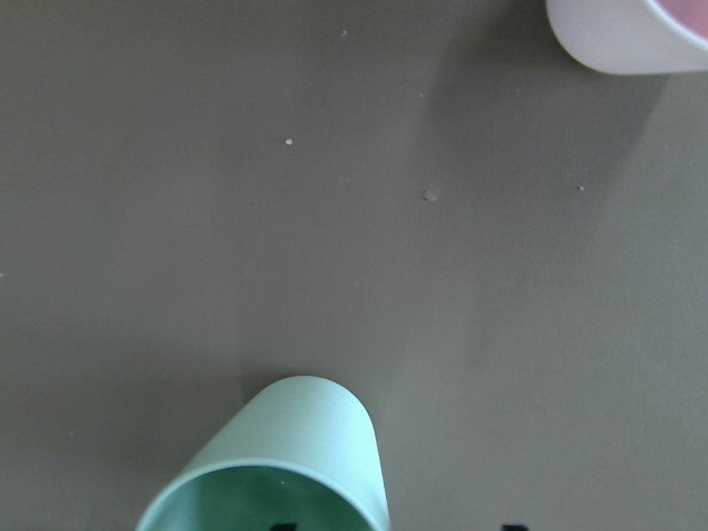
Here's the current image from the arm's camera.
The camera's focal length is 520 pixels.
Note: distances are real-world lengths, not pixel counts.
As the crow flies, pixel (413,490) to pixel (346,224) is 12.0cm.
Straight-line distance, pixel (587,196) to pixel (399,404): 11.2cm.
By my estimate, pixel (413,490) is 22.5cm from the camera.
Along the camera's viewing axis, pixel (587,196) is 19.6cm out.
